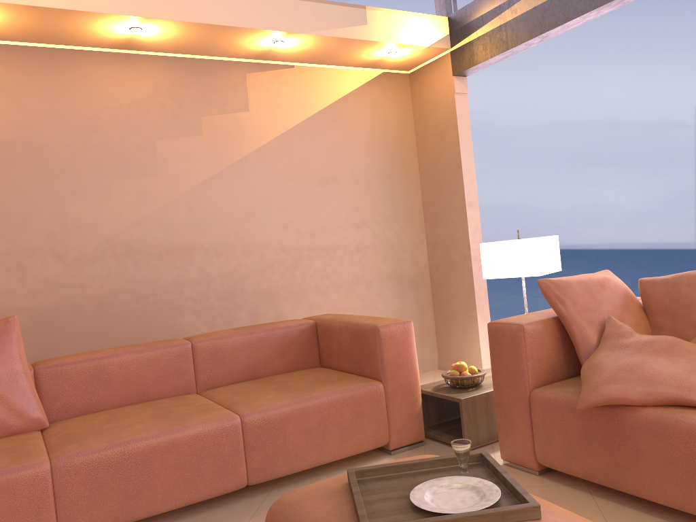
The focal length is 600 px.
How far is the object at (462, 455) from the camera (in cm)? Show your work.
Endpoints: (467, 439), (462, 472)
True size: about 10.0 cm
Size in the image = sqrt((467 - 462)^2 + (472 - 439)^2) = 33 px
Depth = focal length * true size / size in the image = 600 * 10.0 / 33 = 181.8 cm
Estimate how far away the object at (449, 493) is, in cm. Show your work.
Endpoints: (409, 495), (500, 495)
True size: about 24.2 cm
Size in the image = 500 - 409 = 91 px
Depth = focal length * true size / size in the image = 600 * 24.2 / 91 = 159.6 cm
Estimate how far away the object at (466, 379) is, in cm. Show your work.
Endpoints: (441, 375), (486, 374)
True size: about 23.7 cm
Size in the image = sqrt((486 - 441)^2 + (375 - 374)^2) = 45 px
Depth = focal length * true size / size in the image = 600 * 23.7 / 45 = 316.0 cm
